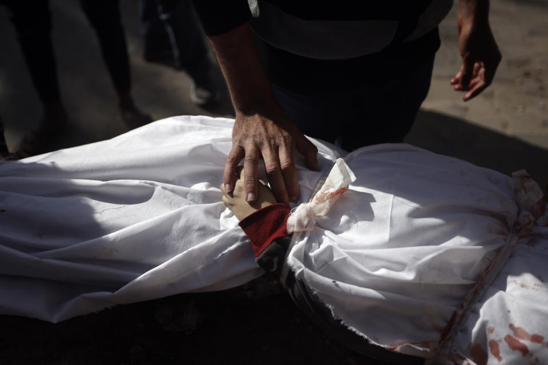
[INFO] the knotted white cloth at (321, 198) observed depth (cm): 103
[INFO] the point at (60, 236) camera distance (cm): 104
[INFO] the point at (343, 209) camera distance (cm): 104
[INFO] the point at (274, 61) camera distance (cm): 116
